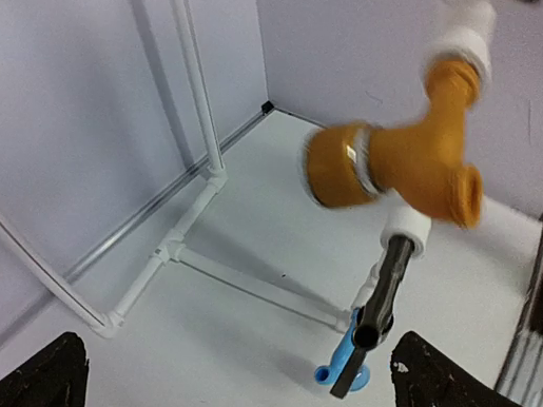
- If the gripper slid straight sideways into the brass-gold faucet at (400,153), which side of the brass-gold faucet at (400,153), as the camera sees it, would take the hit, right or left?
(a) right
(b) left
- (b)
- Suppose a sound pulse were emitted from the camera. Which would it hit sooner, the brass-gold faucet at (400,153) or the black faucet at (384,295)?
(a) the black faucet
(b) the brass-gold faucet
- (b)
- Would an on-camera flash light the black faucet at (384,295) less strongly than the brass-gold faucet at (400,153)?
(a) no
(b) yes
- (b)
- Counting pixel rows from the top of the image, which of the black faucet at (384,295) or the brass-gold faucet at (400,153) has the lower row index?
(a) the black faucet
(b) the brass-gold faucet
- (b)
- Swiping the brass-gold faucet at (400,153) away from the gripper: right or left, from the camera's view?
(a) left
(b) right
- (b)
